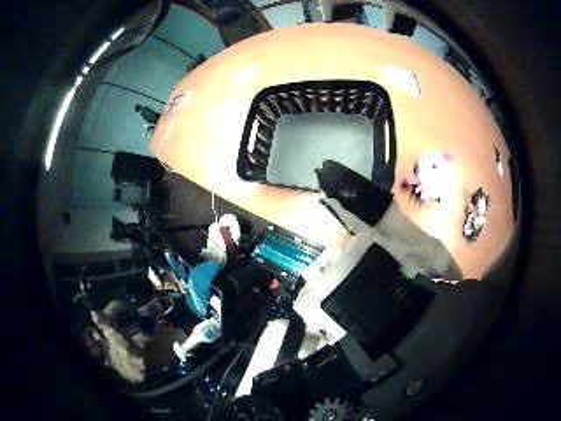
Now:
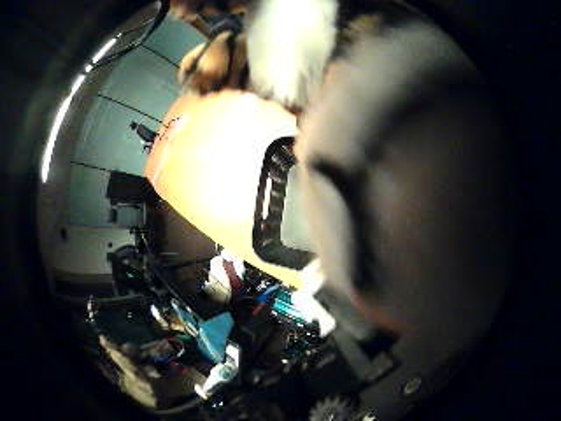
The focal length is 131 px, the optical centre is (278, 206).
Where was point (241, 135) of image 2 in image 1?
[239, 99]
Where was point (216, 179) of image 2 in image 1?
[215, 137]
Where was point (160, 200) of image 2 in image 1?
[164, 177]
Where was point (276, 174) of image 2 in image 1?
[263, 119]
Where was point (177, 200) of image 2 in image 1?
[179, 162]
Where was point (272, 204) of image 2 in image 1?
[258, 143]
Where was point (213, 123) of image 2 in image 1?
[215, 93]
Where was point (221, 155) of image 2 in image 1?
[221, 116]
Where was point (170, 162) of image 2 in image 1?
[175, 132]
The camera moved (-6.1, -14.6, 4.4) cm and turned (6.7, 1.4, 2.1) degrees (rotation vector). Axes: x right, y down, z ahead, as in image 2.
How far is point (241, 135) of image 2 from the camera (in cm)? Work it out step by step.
Same point in image 1: (239, 99)
Lens distortion: too large to triangulate
Depth by eye ≈ 53.7 cm
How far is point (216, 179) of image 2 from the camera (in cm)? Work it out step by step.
Same point in image 1: (215, 137)
Lens distortion: too large to triangulate
Depth by eye ≈ 56.7 cm
